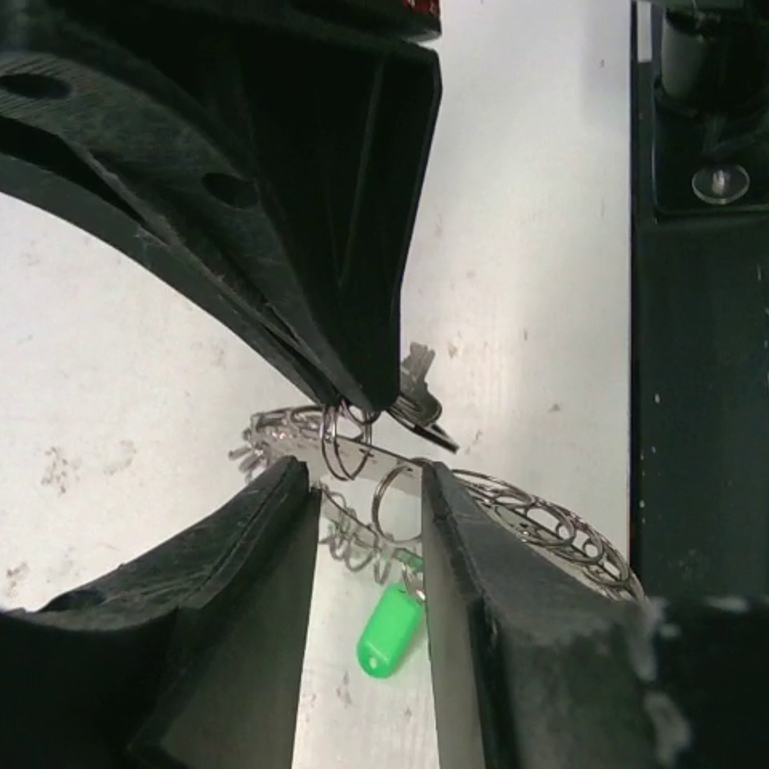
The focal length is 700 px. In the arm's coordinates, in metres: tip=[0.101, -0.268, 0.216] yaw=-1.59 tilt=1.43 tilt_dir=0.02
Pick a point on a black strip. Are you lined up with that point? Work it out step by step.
Black strip: pixel (753, 481)
Going straight down, the gripper lands at: (363, 471)
Offset right in the picture ≈ 0.125 m
Offset up in the picture ≈ 0.069 m
Picture right, in the arm's axes = (cos(yaw), sin(yaw)) = (cos(-1.59), sin(-1.59)) = (-0.019, -1.000)
Picture up, in the arm's axes = (-sin(yaw), cos(yaw)) = (1.000, -0.019)
Move = offset right · picture right + offset up · picture up = 0.125 · (-0.019, -1.000) + 0.069 · (1.000, -0.019) = (0.067, -0.126) m
Goal = tip + move = (0.101, -0.268) + (0.067, -0.126) = (0.168, -0.394) m
Distance to move = √(0.067² + (-0.126)²) = 0.143 m
Lined up (within 0.02 m)? 0.143 ≥ 0.02, so no
